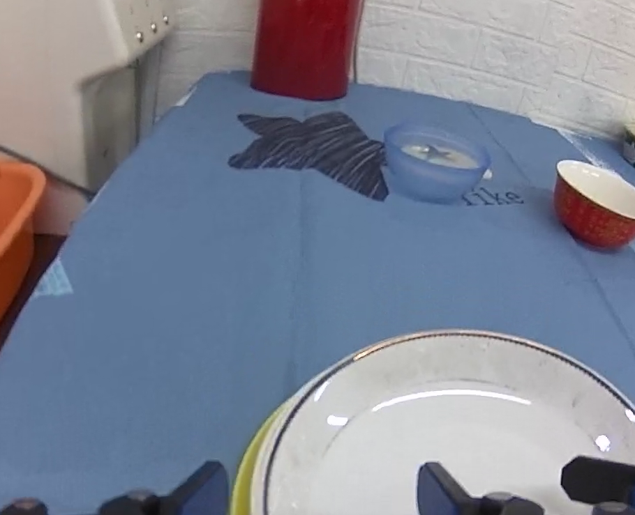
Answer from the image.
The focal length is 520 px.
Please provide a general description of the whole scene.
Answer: A blue cloth with a dark star design covers a surface set against a white brick-patterned wall. A white plate with a dark rim lies in the foreground, while a translucent blue bowl, a red bowl with a white interior and a tall red object stand farther back. Part of an orange container is visible at the left edge, and dark gripper parts appear along the bottom.
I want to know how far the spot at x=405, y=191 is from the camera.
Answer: Roughly 0.476 metres
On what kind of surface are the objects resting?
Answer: The objects are resting on a surface covered with a blue cloth.
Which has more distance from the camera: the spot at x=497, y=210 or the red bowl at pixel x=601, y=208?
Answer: The spot at x=497, y=210
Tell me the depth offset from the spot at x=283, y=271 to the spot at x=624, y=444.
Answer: Roughly -0.150 metres
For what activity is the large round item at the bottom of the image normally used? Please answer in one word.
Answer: Dining
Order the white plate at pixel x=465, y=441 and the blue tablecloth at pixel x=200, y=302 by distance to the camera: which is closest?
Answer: The white plate
